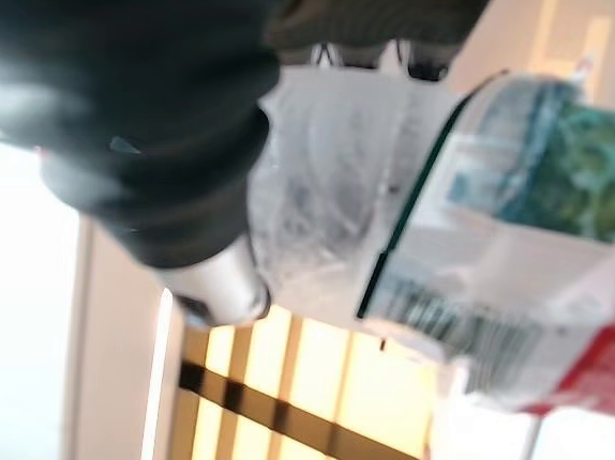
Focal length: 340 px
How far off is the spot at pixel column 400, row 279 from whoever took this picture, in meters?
0.075
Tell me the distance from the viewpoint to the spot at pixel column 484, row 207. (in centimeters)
7.0
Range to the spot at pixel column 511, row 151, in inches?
2.7
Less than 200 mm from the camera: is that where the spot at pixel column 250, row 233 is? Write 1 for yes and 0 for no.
1
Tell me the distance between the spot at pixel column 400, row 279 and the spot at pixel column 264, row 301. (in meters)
0.039
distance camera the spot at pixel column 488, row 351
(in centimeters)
7.2
